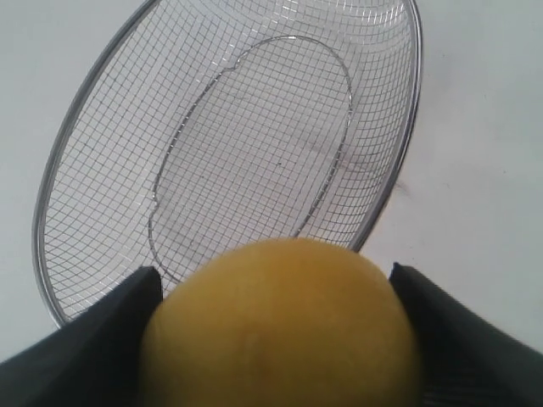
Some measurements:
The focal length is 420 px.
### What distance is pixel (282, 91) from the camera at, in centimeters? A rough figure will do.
33 centimeters.

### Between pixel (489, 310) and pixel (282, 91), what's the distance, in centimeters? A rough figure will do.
21 centimeters.

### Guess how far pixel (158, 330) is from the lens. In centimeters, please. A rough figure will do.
9 centimeters.

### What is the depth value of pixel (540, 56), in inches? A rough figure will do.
12 inches.

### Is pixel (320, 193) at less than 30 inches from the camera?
Yes.

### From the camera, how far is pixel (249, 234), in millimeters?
299 millimeters.

